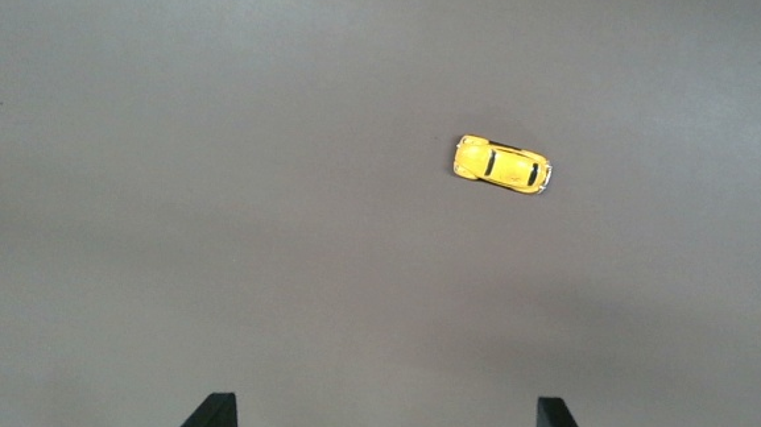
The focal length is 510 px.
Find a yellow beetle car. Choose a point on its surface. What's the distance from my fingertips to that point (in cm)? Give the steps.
Where the fingertips would meet: pixel (391, 407), depth ≈ 16.4 cm
Yellow beetle car: pixel (482, 160), depth ≈ 56.6 cm
Forward = object depth − fingertip depth = 56.6 − 16.4 = 40.2 cm
Right of the fingertips ≈ 7.4 cm
Down from the fingertips ≈ -12.8 cm
Distance = √(forward² + right² + down²) = √(40.2² + 7.4² + (-12.8)²) = 42.8 cm
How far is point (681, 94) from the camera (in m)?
0.578
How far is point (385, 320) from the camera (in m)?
0.634
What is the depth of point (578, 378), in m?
0.650
